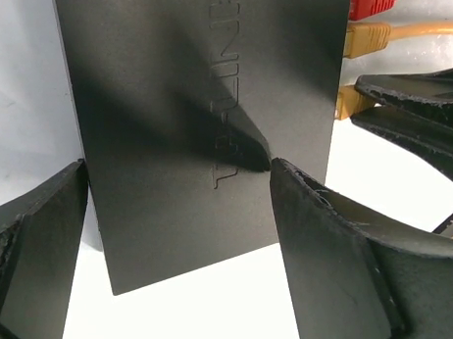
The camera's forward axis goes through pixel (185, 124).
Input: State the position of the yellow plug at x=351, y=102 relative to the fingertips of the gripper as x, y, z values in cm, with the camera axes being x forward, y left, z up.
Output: (1.7, -7.4, 2.7)
